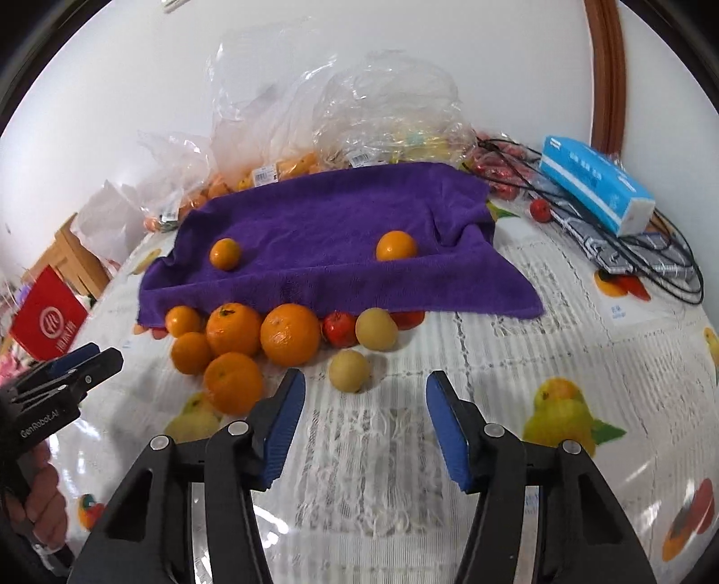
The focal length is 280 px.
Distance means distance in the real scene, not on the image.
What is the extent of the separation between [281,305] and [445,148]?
10.53 inches

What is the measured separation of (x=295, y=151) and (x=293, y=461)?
0.414 meters

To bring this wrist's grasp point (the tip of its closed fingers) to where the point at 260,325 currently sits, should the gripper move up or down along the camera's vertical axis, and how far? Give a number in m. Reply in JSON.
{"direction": "up", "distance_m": 0.022}

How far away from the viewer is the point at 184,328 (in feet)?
0.662

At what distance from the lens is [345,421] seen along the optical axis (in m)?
0.153

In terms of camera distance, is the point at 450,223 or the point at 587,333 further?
the point at 450,223

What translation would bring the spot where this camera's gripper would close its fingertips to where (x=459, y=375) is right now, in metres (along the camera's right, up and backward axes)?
(0.058, -0.007, -0.033)

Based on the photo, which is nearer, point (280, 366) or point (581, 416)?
point (581, 416)

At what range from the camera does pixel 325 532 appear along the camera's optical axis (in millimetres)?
106

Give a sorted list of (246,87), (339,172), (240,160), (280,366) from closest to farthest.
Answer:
(280,366) → (246,87) → (339,172) → (240,160)

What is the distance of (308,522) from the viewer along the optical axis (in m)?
0.110

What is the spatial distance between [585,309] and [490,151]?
260 millimetres

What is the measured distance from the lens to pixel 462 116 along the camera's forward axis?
24.4 centimetres

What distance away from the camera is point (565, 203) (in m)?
0.251

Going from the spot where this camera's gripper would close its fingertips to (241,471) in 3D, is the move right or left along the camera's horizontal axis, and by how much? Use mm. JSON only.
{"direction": "left", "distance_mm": 34}

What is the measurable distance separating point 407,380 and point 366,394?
2.7cm

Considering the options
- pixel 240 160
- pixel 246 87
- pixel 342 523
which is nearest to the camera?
pixel 342 523

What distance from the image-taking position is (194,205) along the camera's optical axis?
397 millimetres

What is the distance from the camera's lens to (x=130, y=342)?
0.229m

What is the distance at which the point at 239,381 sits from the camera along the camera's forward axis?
0.150 m

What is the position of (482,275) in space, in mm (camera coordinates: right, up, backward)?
(80, 21, -177)

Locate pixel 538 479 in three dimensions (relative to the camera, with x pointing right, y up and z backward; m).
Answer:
(0.052, -0.052, -0.058)

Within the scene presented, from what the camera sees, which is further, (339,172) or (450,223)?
(339,172)

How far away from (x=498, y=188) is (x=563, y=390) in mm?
254

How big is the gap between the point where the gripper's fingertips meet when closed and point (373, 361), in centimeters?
5.0

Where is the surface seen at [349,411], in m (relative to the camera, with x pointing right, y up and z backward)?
(-0.009, -0.063, -0.157)

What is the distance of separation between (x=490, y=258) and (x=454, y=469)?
0.142 meters
